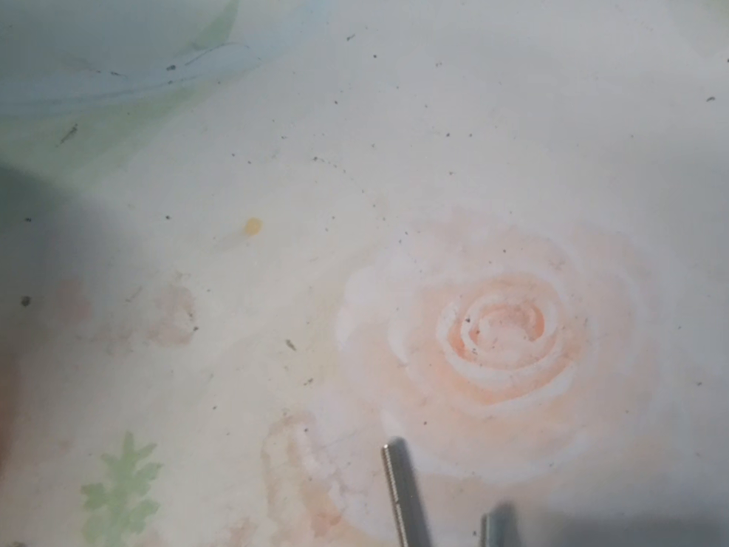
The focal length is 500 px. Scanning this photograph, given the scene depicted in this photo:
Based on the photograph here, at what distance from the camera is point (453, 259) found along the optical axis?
0.496ft

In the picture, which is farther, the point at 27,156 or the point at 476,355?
the point at 27,156

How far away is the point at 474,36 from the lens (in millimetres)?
191

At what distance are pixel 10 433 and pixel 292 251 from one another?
0.301ft

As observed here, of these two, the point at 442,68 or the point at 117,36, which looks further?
the point at 117,36

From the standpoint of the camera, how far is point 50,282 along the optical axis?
0.618ft

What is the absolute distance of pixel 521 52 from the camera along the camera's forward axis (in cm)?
18.1

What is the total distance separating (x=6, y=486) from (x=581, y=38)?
221 mm

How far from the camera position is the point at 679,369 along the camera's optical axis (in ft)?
0.38

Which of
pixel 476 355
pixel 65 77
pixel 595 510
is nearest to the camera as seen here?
pixel 595 510

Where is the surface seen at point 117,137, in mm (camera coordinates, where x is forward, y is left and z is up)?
(212, 84, 43)

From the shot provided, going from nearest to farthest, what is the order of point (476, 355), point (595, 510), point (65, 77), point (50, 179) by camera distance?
point (595, 510) → point (476, 355) → point (50, 179) → point (65, 77)

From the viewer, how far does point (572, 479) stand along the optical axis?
11.3 centimetres

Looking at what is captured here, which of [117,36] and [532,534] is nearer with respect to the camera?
[532,534]

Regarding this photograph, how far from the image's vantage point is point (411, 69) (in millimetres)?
191

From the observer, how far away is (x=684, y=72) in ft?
0.52

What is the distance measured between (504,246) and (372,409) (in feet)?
0.20

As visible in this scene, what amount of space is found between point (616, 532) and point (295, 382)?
9.4cm

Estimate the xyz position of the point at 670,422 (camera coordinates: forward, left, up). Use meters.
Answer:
(0.111, -0.079, -0.035)

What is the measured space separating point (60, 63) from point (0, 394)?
0.13m

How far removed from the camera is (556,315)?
13.3 cm

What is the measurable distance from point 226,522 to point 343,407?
0.130ft

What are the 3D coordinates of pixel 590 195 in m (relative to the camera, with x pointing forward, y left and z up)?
(0.148, -0.071, 0.023)
